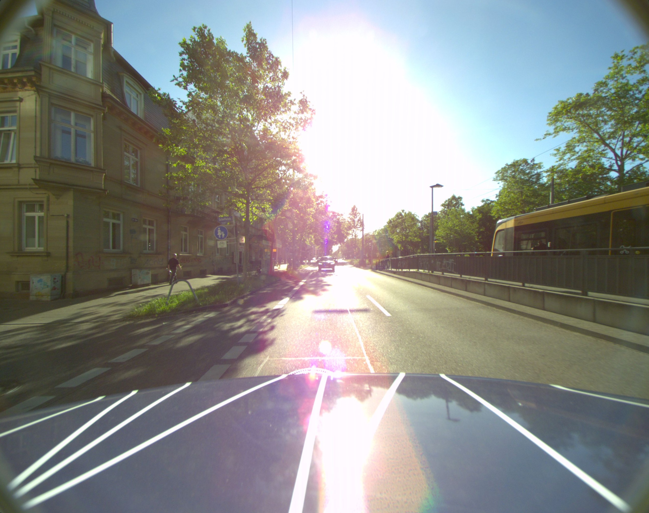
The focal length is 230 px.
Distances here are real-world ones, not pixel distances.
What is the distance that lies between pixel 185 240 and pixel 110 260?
6002mm

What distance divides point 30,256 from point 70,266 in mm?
1486

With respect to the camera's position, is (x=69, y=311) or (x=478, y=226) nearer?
(x=69, y=311)

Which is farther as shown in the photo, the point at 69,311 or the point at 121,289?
the point at 121,289

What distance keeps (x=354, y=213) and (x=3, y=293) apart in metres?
49.2

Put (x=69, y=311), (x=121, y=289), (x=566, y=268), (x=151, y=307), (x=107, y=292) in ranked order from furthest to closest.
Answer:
(x=121, y=289) → (x=107, y=292) → (x=69, y=311) → (x=151, y=307) → (x=566, y=268)

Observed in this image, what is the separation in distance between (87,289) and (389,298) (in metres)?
12.1

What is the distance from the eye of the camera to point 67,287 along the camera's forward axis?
864cm

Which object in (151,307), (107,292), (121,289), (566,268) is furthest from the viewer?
(121,289)

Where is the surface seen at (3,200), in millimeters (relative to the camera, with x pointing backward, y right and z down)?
(-8834, -12478, -2271)

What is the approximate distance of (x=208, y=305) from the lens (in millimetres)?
7408

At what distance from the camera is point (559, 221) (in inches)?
346

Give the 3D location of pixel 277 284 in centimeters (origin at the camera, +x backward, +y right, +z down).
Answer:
(-1415, -301, 160)

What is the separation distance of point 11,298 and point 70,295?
2359 millimetres

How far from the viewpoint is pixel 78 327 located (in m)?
5.96

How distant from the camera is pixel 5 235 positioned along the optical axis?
29.0 feet

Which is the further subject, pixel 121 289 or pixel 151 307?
pixel 121 289

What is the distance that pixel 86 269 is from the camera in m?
9.28

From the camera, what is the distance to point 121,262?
1082 centimetres

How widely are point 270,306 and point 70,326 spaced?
5204 millimetres

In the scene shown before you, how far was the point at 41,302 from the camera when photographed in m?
8.29

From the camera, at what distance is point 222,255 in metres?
21.1

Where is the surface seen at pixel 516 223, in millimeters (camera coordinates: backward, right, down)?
(-10784, 9020, -1664)
